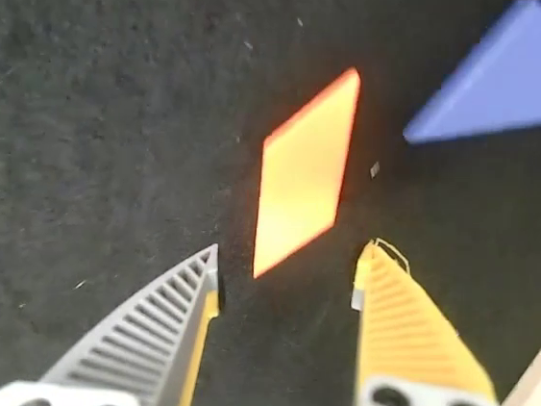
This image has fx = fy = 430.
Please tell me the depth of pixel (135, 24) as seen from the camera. 0.126m
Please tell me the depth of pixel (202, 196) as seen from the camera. 0.152m
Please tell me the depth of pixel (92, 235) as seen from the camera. 0.158m
